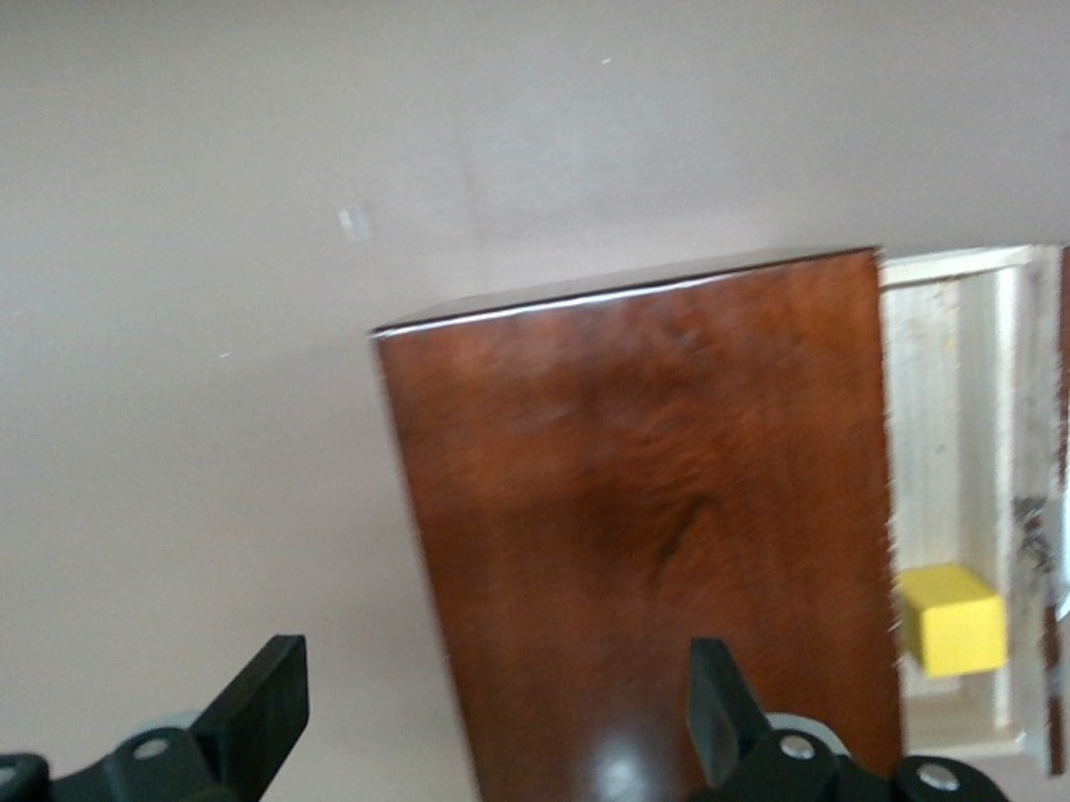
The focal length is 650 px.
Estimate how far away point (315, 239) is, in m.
0.52
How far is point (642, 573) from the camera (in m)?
0.35
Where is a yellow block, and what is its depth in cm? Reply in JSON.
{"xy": [953, 614], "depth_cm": 43.0}
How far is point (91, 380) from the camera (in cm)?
56.0
